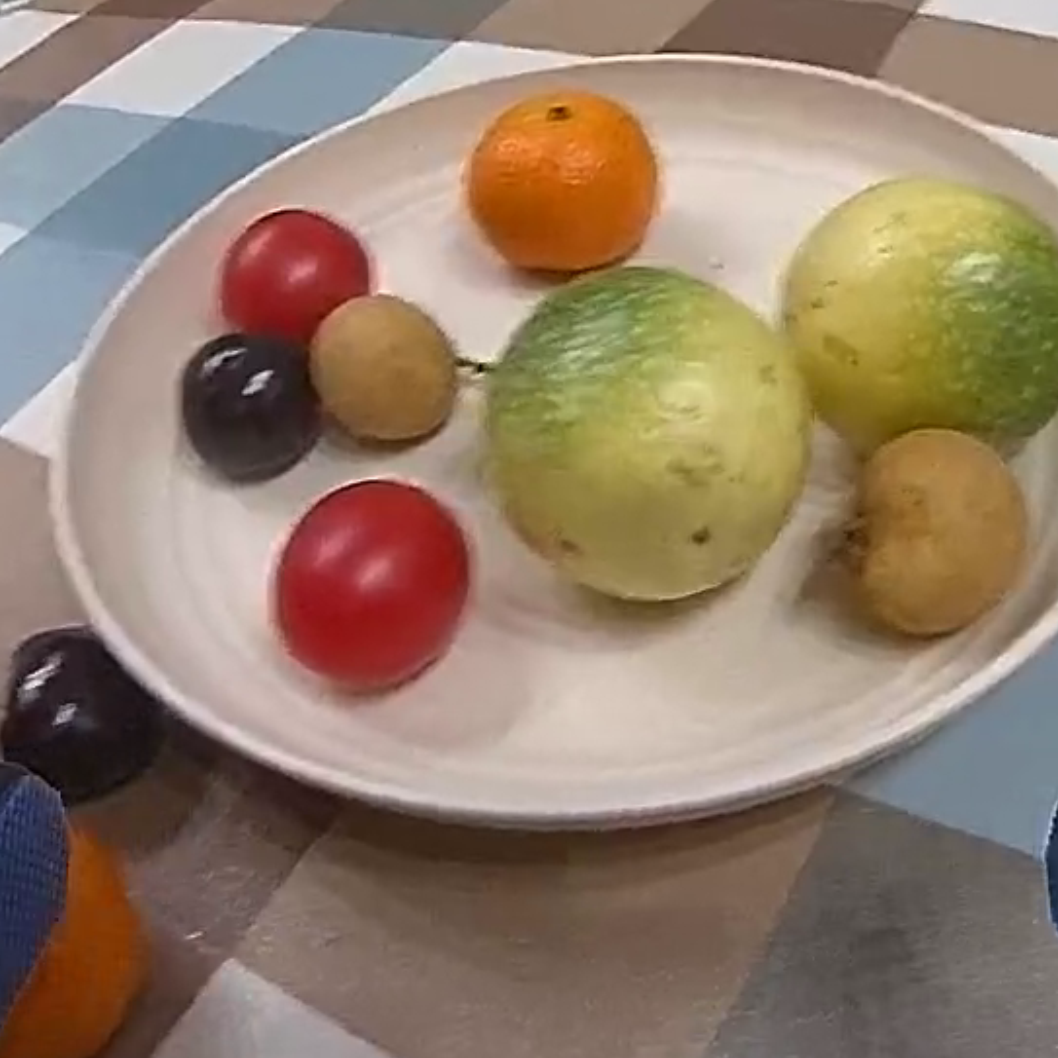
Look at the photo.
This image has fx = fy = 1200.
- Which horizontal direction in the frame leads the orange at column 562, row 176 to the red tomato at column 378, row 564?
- Left
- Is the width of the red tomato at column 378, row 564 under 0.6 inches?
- No
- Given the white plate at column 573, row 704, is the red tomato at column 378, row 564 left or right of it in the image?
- Left
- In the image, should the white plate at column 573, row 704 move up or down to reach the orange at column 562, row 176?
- Up
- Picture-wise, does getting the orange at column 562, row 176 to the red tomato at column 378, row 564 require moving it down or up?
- Down
